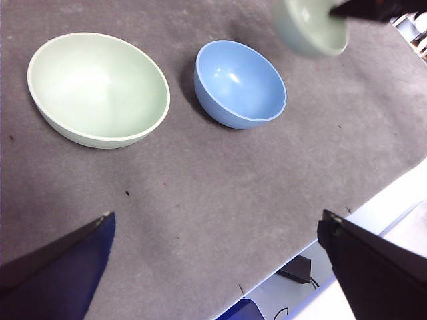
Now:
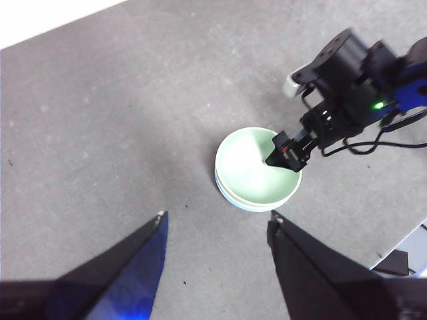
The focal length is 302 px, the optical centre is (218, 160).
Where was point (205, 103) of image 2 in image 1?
[181, 9]
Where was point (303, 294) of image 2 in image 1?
on the gripper
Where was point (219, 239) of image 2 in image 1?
[181, 152]
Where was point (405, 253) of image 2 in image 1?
[309, 260]
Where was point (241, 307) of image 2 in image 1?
[199, 235]
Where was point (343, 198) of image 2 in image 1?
[315, 148]
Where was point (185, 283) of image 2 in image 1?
[127, 193]
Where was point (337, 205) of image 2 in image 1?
[310, 152]
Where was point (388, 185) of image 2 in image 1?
[355, 148]
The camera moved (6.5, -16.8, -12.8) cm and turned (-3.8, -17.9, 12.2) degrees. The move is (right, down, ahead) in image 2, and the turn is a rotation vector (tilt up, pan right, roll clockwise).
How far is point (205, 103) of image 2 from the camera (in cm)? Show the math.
Same point in image 1: (181, 9)
Lens distortion: small
Without the rotation = (181, 9) rotated by (3.8, 17.9, -12.2) degrees = (241, -14)
Disparity in y = -14 - 103 = -117 px
Pixels from centre = -14 - 160 = -174 px
Depth = (focal length × move down - pixels from centre × move ahead) / disparity = (302 × (-16.8) - (-174) × (-12.8)) / (-117) = (-5073.6 - 2227.2) / (-117) = -7300.8 / (-117) = 62.4 cm
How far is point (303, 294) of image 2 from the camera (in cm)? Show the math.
Same point in image 1: it moves with the camera, so can't triangulate
Depth ≈ 9.3 cm
